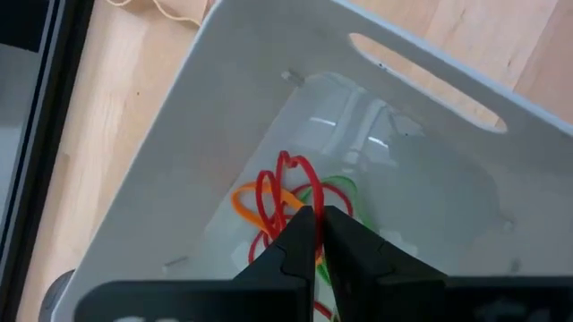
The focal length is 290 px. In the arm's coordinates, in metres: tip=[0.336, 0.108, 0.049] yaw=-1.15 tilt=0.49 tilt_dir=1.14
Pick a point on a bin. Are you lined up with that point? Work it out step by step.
Bin: pixel (268, 98)
Spot straight below the gripper: (340, 199)
Offset right in the image ≈ -0.035 m
Offset up in the image ≈ 0.055 m
Image right, in the arm's axes = (cos(yaw), sin(yaw)) = (cos(-1.15), sin(-1.15)) = (0.408, -0.913)
Image up, in the arm's axes = (-sin(yaw), cos(yaw)) = (0.913, 0.408)
Move = offset right × image right + offset up × image up = -0.035 × (0.408, -0.913) + 0.055 × (0.913, 0.408) = (0.036, 0.054) m
New position = tip + move = (0.336, 0.108) + (0.036, 0.054) = (0.372, 0.162) m
Length of the move = √(0.036² + 0.054²) = 0.065 m
Lined up (within 0.02 m)? 0.065 ≥ 0.02, so no
